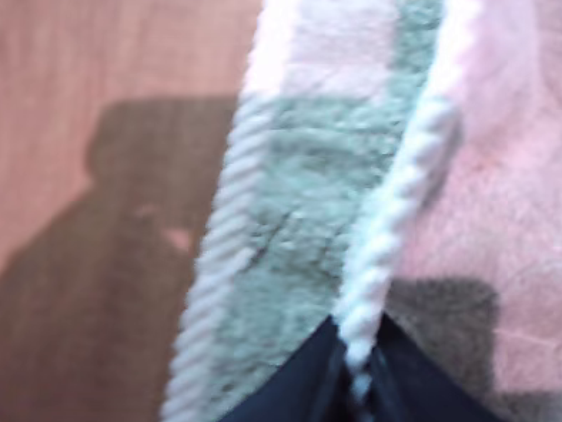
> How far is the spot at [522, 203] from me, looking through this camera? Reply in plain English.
It's roughly 15.7 centimetres from the lens.
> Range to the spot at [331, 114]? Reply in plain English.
The camera is 16.9 centimetres from the spot at [331, 114].
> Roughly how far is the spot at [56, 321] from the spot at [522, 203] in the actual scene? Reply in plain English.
Just about 13.2 centimetres.
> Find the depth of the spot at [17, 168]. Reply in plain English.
The depth is 19.9 centimetres.
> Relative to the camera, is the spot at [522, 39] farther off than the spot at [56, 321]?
No
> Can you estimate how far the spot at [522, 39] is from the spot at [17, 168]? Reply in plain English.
About 14.9 centimetres, straight-line.
